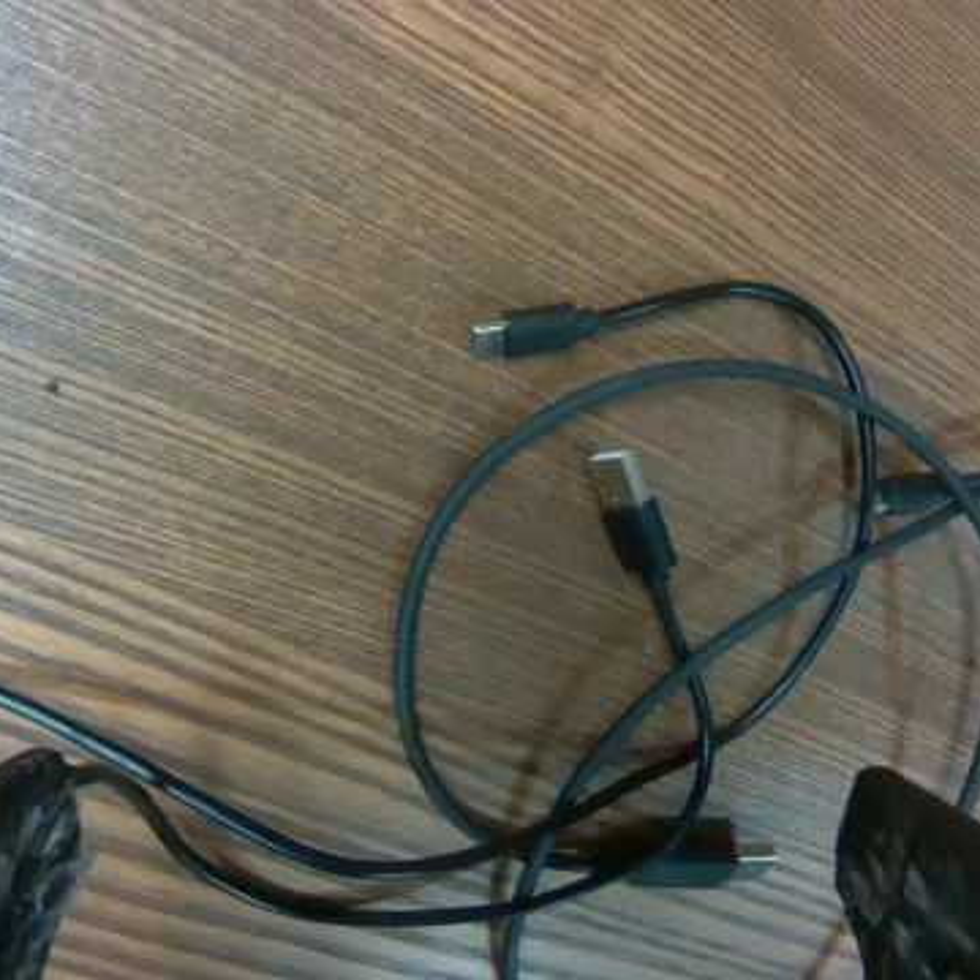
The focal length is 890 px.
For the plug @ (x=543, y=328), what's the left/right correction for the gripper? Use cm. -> right 1.7 cm
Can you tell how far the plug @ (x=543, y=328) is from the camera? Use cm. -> 19.2 cm
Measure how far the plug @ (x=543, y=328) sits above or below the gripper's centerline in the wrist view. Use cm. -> up 2.0 cm
